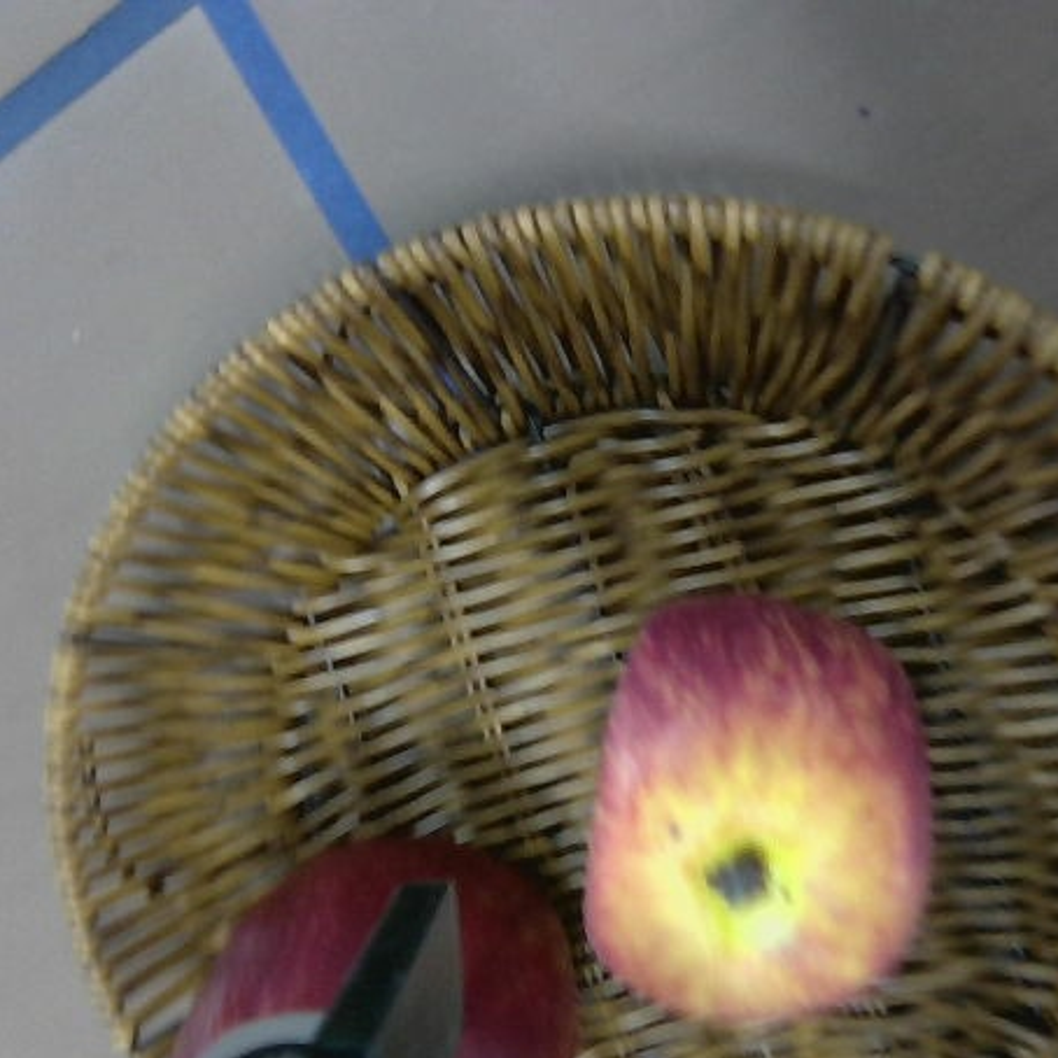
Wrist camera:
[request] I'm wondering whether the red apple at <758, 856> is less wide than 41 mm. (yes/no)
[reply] No
